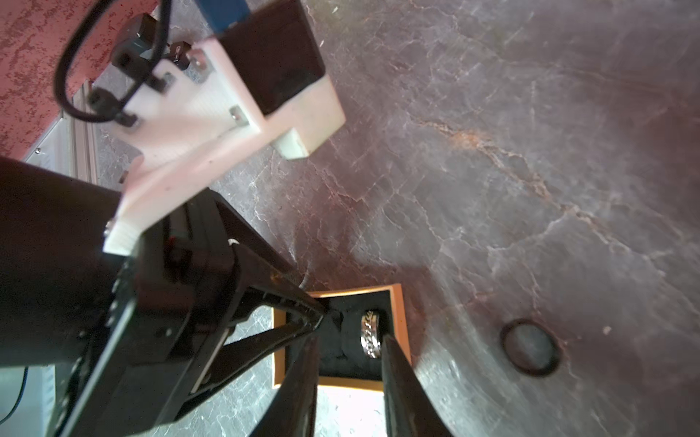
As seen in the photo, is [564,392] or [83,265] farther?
[564,392]

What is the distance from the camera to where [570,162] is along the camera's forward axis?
0.13 m

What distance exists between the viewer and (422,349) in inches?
5.43

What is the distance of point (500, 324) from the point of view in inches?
4.95

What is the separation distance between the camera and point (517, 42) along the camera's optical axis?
0.479ft

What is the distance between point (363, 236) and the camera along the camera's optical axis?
6.42 inches

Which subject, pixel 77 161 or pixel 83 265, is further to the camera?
pixel 77 161

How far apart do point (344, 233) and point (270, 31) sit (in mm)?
115

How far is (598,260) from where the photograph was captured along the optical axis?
0.379ft

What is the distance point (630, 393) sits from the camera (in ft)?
0.34

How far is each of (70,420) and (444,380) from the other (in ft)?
0.47

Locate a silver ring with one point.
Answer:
(369,334)

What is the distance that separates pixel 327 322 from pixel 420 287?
5.9 cm

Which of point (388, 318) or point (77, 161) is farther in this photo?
point (77, 161)

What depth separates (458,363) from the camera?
130 millimetres

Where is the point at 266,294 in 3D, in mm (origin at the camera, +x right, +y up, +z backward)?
(-32, -31, -101)

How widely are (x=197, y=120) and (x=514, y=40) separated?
0.18 meters

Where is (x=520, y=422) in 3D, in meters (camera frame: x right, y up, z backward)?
(0.083, -0.092, -0.116)
